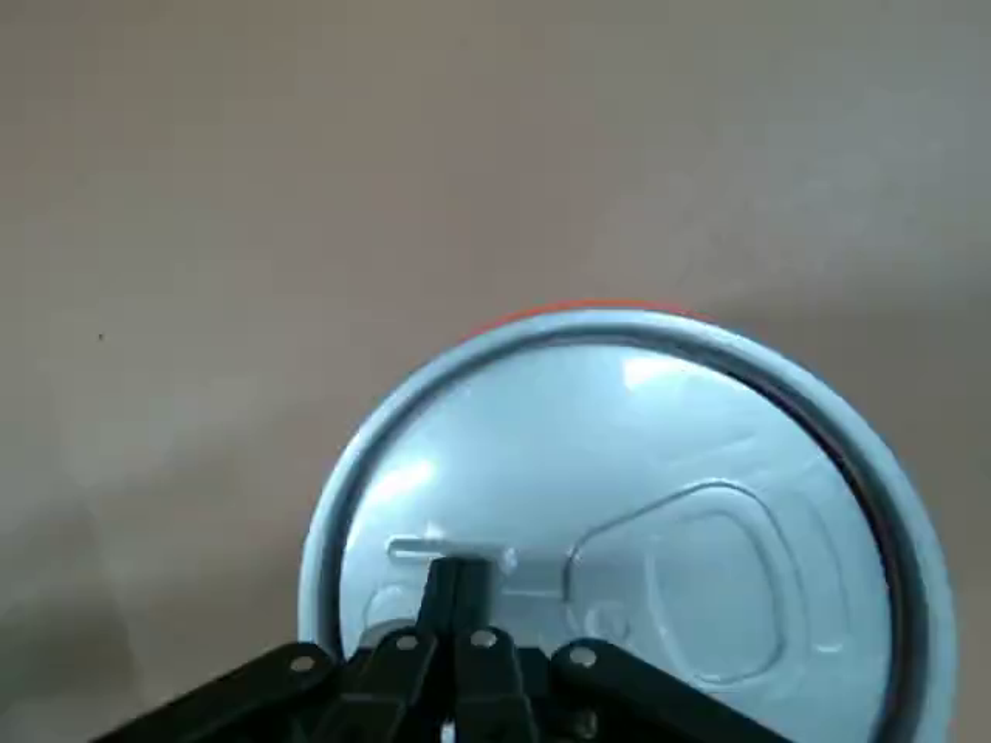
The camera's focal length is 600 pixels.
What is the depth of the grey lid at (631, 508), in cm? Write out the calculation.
Actual size ≈ 14.1 cm
Edges: (345, 453), (882, 557)
Apparent size = √((882 - 345)² + (557 - 453)²) = 547 px
Depth = focal length × actual size / apparent size = 600 × 14.1 / 547 = 15.5 cm
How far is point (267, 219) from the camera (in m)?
0.385
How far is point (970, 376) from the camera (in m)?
0.327
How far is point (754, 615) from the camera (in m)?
0.152
